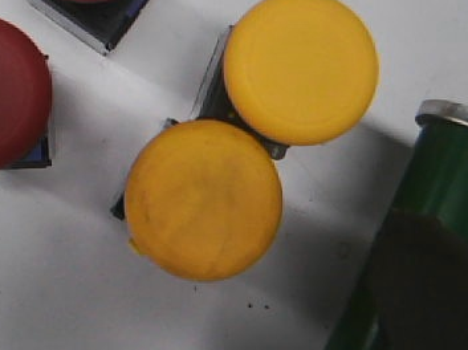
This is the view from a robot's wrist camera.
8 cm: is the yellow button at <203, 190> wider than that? No.
